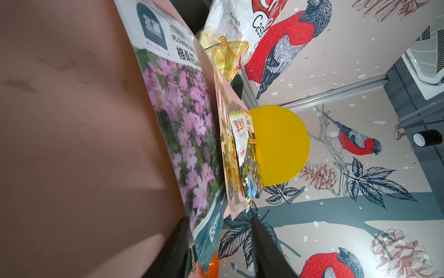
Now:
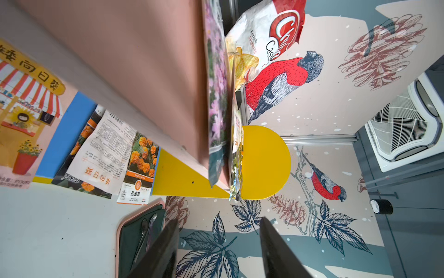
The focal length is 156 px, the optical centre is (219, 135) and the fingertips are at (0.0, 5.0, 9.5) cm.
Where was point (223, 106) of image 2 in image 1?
[211, 150]
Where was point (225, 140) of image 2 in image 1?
[220, 186]
